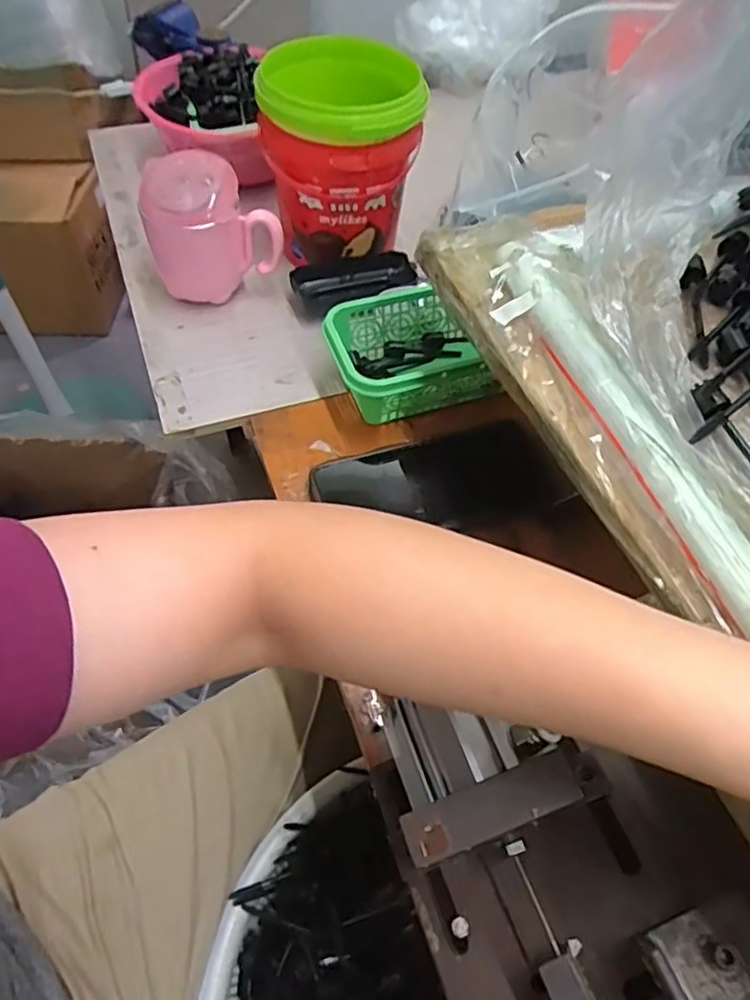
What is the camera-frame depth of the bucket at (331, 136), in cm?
54.8
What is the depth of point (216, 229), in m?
0.502
